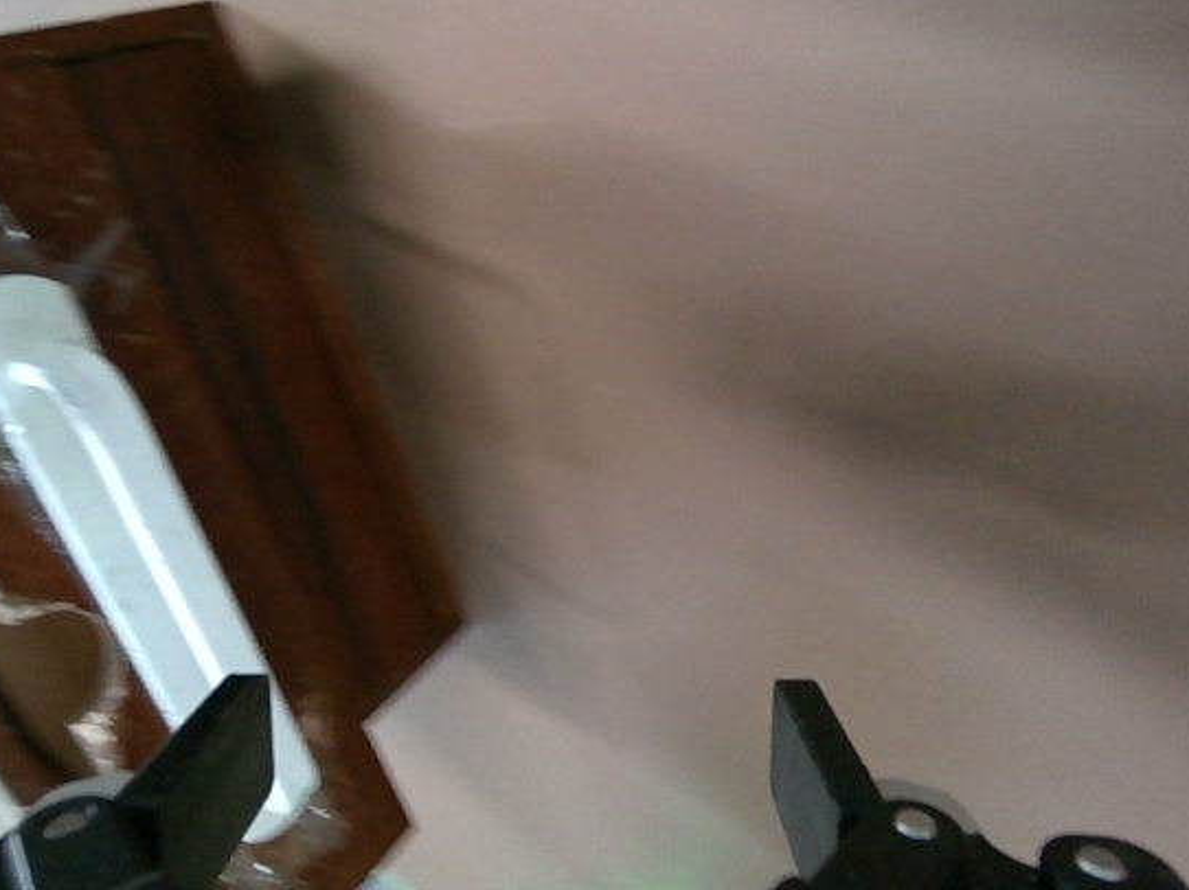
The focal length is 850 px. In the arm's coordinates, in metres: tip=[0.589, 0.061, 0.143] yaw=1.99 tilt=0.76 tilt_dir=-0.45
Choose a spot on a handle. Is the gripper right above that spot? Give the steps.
Handle: pixel (77, 430)
Spot straight below the gripper: (818, 313)
Gap right in the image ≈ -0.193 m
Gap up in the image ≈ -0.041 m
Image right, in the arm's axes = (cos(yaw), sin(yaw)) = (cos(1.99), sin(1.99)) = (-0.407, 0.913)
Image up, in the arm's axes = (-sin(yaw), cos(yaw)) = (-0.913, -0.407)
Move = gap right × image right + gap up × image up = -0.193 × (-0.407, 0.913) + (-0.041) × (-0.913, -0.407) = (0.116, -0.160) m
Target = tip + move = (0.589, 0.061) + (0.116, -0.160) = (0.705, -0.099) m
Length of the move = √(0.116² + (-0.160)²) = 0.198 m
Lined up (within 0.02 m)? 0.198 ≥ 0.02, so no
